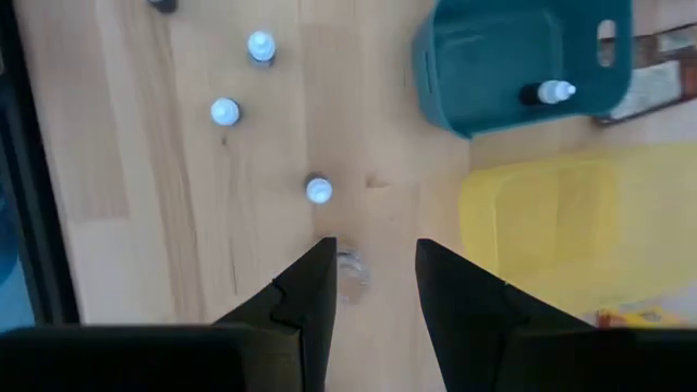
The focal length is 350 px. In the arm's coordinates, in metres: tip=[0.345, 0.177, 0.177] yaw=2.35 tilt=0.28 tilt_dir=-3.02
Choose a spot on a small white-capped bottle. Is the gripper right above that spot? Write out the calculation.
Small white-capped bottle: at (259, 43)
Going straight down, the gripper lands at: (325, 191)
Offset right in the picture ≈ -0.042 m
Offset up in the picture ≈ 0.098 m
Picture right, in the arm's axes = (cos(yaw), sin(yaw)) = (cos(2.35), sin(2.35)) = (-0.703, 0.711)
Picture up, in the arm's axes = (-sin(yaw), cos(yaw)) = (-0.711, -0.703)
Move = offset right · picture right + offset up · picture up = -0.042 · (-0.703, 0.711) + 0.098 · (-0.711, -0.703) = (-0.040, -0.099) m
New position = tip + move = (0.345, 0.177) + (-0.040, -0.099) = (0.305, 0.078) m
Distance to move = √((-0.040)² + (-0.099)²) = 0.107 m
Lined up (within 0.02 m)? 0.107 ≥ 0.02, so no
